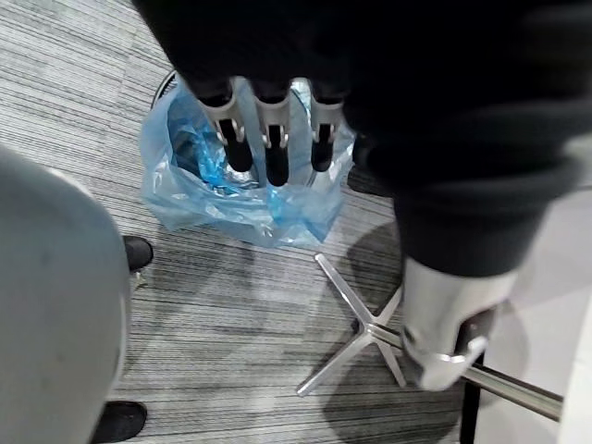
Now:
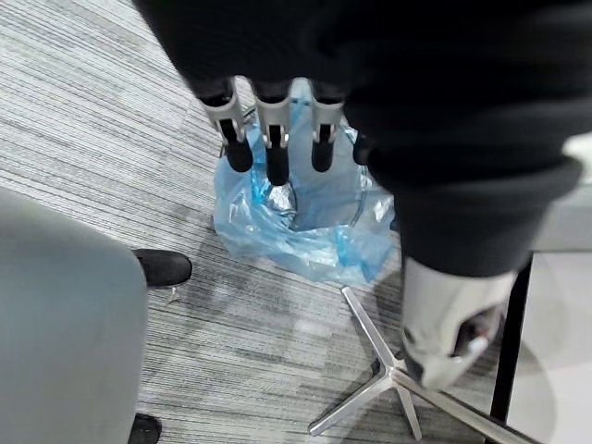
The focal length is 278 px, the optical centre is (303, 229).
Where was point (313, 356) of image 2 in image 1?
[293, 324]
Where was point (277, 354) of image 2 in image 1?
[256, 326]
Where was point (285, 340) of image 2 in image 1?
[263, 312]
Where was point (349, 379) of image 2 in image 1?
[331, 341]
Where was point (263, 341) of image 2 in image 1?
[240, 316]
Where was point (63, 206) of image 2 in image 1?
out of view
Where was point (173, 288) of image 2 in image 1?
[137, 273]
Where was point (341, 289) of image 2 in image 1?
[314, 257]
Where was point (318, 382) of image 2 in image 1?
[301, 347]
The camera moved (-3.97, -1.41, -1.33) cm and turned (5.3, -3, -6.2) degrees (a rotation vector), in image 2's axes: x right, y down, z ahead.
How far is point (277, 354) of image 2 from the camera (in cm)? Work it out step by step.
In image 1: (256, 326)
Lens distortion: small
Corrected for the turn = (256, 326) rotated by (-5.3, 3, 6.2) degrees = (258, 350)
Parallax in x = 258 - 277 = -19 px
Pixels from centre = 258 - 303 = -45 px
Depth = (focal length * move right - pixels from centre * move ahead) / parallax = (278 * (-3.97) - (-45) * (-1.33)) / (-19) = (-1103.66 - 59.85) / (-19) = -1163.51 / (-19) = 61.2 cm
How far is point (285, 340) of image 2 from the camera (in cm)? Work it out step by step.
In image 1: (263, 312)
Lens distortion: small
Corrected for the turn = (263, 312) rotated by (-5.3, 3, 6.2) degrees = (266, 336)
Parallax in x = 266 - 285 = -19 px
Pixels from centre = 266 - 303 = -37 px
Depth = (focal length * move right - pixels from centre * move ahead) / parallax = (278 * (-3.97) - (-37) * (-1.33)) / (-19) = (-1103.66 - 49.21) / (-19) = -1152.87 / (-19) = 60.7 cm
